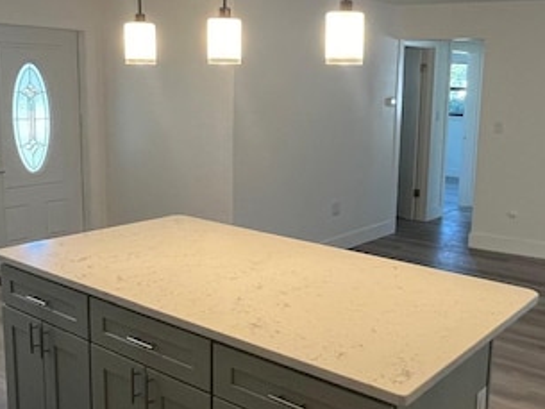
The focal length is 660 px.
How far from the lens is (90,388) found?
95.1 inches

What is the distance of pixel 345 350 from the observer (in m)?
1.76

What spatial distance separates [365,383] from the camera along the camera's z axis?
1577 millimetres

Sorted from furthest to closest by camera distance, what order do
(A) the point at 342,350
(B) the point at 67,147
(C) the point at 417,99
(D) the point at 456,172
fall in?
(D) the point at 456,172
(C) the point at 417,99
(B) the point at 67,147
(A) the point at 342,350

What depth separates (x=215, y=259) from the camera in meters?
2.66

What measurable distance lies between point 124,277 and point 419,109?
5.75 m

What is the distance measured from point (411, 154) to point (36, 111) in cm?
420

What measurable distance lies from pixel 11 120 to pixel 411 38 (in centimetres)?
384

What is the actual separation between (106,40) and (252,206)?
1997mm

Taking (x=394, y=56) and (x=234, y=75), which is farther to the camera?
(x=394, y=56)

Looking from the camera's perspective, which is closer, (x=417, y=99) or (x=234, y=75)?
(x=234, y=75)

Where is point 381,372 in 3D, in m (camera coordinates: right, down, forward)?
(0.27, 0.42, 1.62)

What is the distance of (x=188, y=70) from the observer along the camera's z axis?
511 centimetres

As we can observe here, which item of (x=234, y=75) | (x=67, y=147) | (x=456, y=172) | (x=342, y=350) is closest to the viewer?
(x=342, y=350)

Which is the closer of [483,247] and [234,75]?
[234,75]

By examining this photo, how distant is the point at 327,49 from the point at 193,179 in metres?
3.07

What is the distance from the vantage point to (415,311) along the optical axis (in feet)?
6.73

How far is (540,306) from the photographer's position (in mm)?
4788

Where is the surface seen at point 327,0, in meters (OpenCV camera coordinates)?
(0.48, -1.75, 5.59)

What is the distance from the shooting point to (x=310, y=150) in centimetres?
570

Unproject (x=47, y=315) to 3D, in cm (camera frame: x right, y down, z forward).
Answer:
(-85, 42, 256)

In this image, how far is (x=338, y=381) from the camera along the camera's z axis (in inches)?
64.2

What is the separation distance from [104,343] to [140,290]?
245mm
